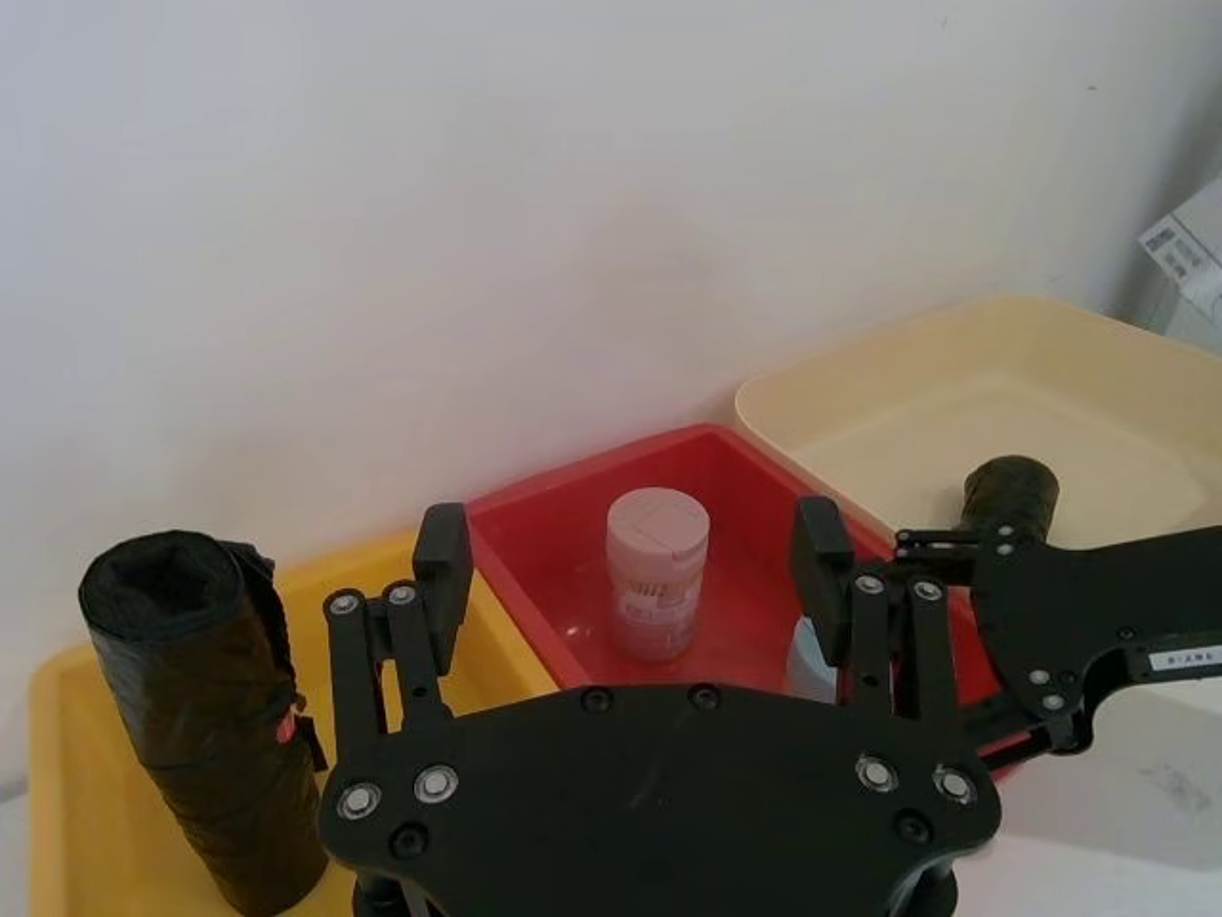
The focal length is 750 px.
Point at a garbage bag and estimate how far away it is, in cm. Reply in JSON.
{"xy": [184, 612], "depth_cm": 20.8}
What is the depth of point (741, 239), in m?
0.443
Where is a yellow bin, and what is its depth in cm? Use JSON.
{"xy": [107, 849], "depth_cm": 27.4}
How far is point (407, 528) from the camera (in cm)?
38.9
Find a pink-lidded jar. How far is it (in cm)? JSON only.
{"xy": [655, 524], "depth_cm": 36.2}
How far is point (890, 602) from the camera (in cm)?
14.8
